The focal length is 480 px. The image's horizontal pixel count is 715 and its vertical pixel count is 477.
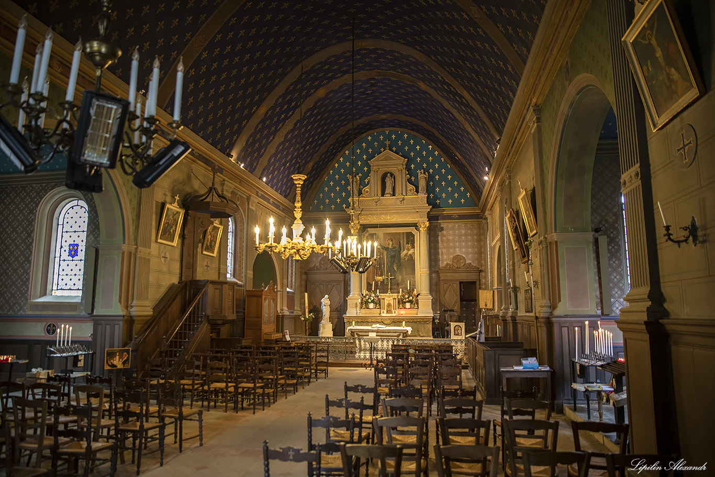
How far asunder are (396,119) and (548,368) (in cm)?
1414

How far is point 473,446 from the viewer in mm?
2951

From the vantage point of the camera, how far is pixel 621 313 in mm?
4688

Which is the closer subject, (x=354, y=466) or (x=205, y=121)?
(x=354, y=466)

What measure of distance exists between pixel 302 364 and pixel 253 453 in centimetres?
596

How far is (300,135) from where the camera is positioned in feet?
56.3

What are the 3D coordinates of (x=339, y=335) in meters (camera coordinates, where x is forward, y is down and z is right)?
(19.89, 4.04, -0.73)

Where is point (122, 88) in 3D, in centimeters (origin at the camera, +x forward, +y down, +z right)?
(938, -296, -462)

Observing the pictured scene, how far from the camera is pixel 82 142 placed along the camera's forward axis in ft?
10.9

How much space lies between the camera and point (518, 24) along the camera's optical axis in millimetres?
8078

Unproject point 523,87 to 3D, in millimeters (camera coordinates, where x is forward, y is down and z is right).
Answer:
(8953, -2842, 3112)

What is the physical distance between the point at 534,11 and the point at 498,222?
8337 mm

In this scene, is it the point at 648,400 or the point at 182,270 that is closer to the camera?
the point at 648,400

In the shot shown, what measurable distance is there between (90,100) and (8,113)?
217 inches

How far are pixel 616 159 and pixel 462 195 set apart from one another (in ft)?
34.5

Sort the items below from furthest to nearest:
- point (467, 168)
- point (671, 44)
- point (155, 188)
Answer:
point (467, 168)
point (155, 188)
point (671, 44)

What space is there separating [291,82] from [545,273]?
9593 mm

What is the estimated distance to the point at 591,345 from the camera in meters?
7.51

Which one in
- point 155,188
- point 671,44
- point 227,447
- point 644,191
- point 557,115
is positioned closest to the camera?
point 671,44

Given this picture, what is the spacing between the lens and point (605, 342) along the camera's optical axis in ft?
23.1

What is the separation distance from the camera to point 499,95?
10688 mm

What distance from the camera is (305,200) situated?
828 inches

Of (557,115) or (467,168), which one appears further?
(467,168)
